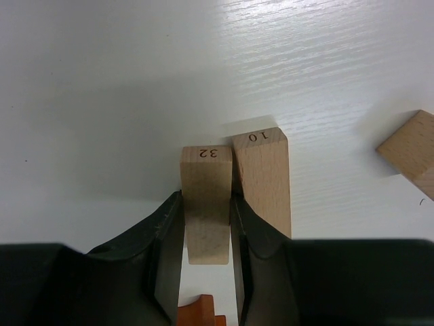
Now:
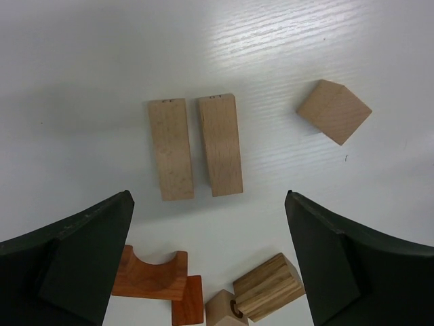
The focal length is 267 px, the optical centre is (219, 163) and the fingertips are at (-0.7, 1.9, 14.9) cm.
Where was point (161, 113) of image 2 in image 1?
[198, 173]
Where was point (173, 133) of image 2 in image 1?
[210, 196]
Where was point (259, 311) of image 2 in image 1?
out of view
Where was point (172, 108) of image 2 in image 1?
[214, 167]
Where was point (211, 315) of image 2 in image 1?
out of view
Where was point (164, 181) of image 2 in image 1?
[193, 246]
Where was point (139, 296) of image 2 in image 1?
out of view
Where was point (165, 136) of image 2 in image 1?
[200, 199]
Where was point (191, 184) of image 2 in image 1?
[227, 250]
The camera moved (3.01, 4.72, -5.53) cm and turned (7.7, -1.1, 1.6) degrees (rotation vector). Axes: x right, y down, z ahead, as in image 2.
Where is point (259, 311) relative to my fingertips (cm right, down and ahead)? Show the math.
Match in image 1: out of view, so can't triangulate
Depth by eye ≈ 24.5 cm
Right of the camera = (x − centre x) × depth / focal length = (259 − 219) × 24.5 / 267 = 3.7 cm
Down from the camera = (y − centre y) × depth / focal length = (311 − 163) × 24.5 / 267 = 13.6 cm
From the fingertips = (right, down, depth) − fingertips = (3.7, 13.6, 24.5) − (-0.7, 1.9, 14.9) = (4.4, 11.7, 9.6) cm
Is that point where the fingertips would close? no
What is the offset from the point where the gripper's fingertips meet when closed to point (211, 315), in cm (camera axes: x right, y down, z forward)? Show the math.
Match in image 1: out of view, so can't triangulate
Depth by eye ≈ 25.8 cm
Right of the camera ≈ -0.7 cm
Down from the camera ≈ 14.9 cm
From the fingertips = (right, down, depth) − fingertips = (-0.7, 14.9, 25.8) − (-0.7, 1.9, 14.9) = (0.0, 13.0, 10.9) cm
Is that point where the fingertips would close? no
